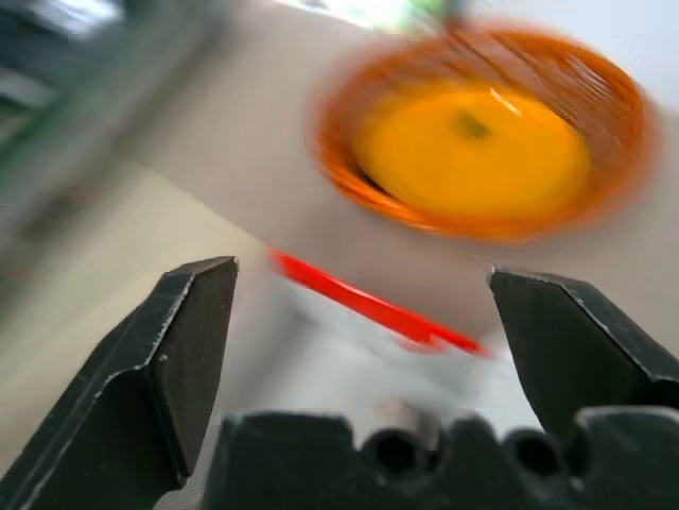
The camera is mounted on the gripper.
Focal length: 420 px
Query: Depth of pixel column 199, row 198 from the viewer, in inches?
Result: 16.3
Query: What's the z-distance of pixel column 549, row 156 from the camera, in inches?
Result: 13.9
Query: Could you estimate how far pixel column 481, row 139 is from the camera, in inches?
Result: 15.1
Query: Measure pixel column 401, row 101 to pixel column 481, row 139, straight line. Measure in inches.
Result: 3.5
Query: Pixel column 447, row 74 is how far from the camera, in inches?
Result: 16.3
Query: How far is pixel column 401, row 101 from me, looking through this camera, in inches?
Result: 16.5
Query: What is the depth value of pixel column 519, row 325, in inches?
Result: 3.6
